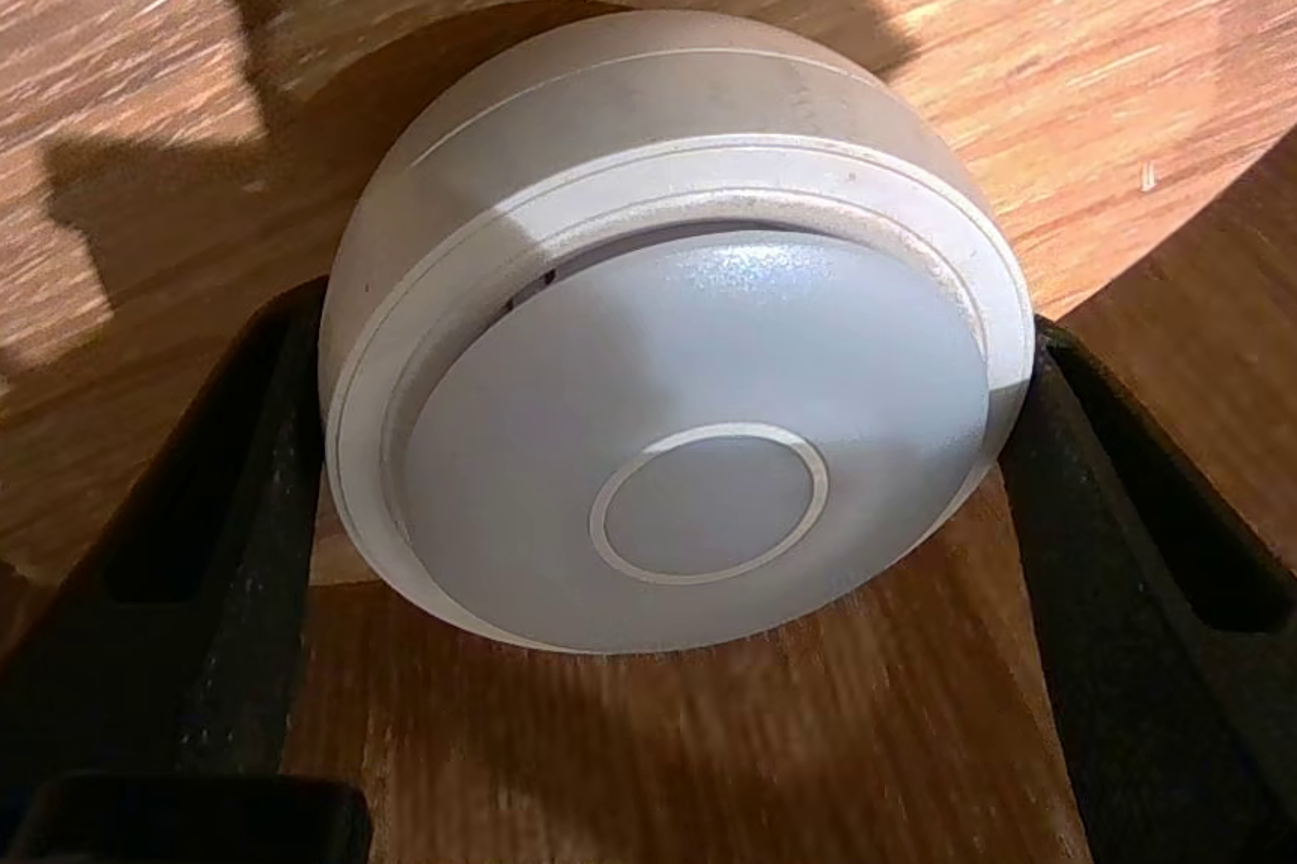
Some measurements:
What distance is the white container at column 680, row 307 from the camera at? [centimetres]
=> 8.8 centimetres
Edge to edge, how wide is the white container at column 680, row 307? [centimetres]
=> 7.3 centimetres
